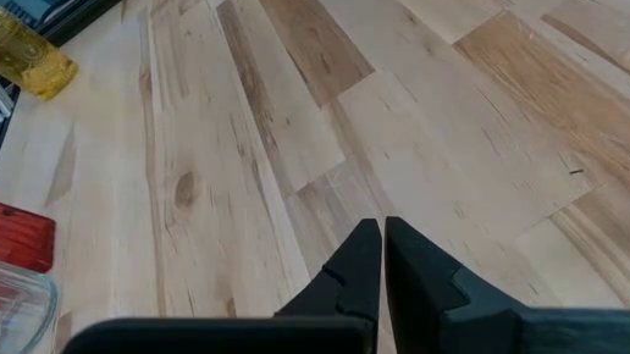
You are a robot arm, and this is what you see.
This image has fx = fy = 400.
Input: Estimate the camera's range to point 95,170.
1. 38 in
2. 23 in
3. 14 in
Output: 3
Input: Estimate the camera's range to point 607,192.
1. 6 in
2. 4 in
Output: 1
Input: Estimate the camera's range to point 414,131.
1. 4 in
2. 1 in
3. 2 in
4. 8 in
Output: 4
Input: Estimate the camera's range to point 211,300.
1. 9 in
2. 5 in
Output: 1
